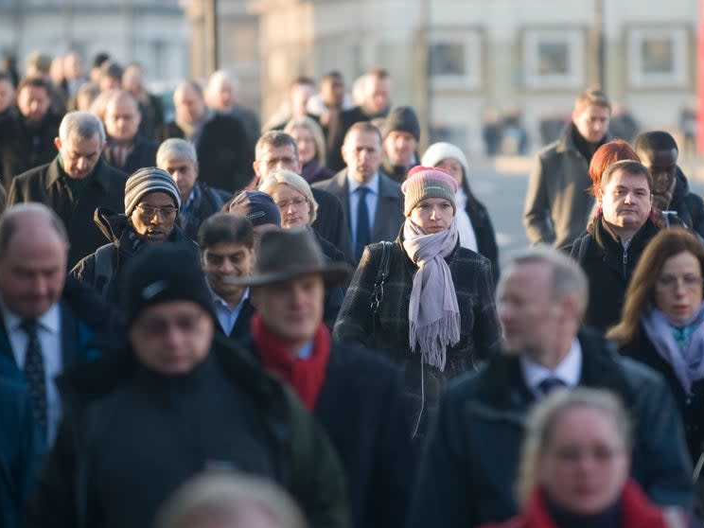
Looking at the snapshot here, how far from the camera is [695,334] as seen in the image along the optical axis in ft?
48.6

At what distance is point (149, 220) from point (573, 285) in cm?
767

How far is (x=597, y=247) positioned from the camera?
751 inches

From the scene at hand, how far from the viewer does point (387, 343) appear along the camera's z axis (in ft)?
59.3

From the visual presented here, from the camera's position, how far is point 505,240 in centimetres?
5535

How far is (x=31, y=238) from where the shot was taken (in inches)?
522

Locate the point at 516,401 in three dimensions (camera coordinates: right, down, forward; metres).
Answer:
(0.41, 0.35, 11.56)

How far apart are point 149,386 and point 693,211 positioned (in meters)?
12.2

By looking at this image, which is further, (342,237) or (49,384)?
(342,237)

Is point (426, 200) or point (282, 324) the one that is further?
point (426, 200)

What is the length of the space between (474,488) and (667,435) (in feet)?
1.67

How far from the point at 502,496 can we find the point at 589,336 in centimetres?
69

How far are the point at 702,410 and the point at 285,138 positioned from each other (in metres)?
10.8

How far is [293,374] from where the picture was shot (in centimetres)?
1262

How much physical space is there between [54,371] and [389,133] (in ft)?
55.3

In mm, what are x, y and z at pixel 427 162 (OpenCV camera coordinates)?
(452, -611, 27748)

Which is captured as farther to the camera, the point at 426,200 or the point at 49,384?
the point at 426,200

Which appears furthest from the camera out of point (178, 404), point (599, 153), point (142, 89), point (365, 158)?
point (142, 89)

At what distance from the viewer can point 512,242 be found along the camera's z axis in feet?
179

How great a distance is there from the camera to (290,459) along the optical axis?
1137 centimetres

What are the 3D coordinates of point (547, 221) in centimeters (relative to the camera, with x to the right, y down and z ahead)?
(121, -26, 2869)

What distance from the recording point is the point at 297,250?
1264 cm

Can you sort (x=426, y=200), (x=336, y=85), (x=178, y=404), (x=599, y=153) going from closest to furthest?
(x=178, y=404) → (x=426, y=200) → (x=599, y=153) → (x=336, y=85)
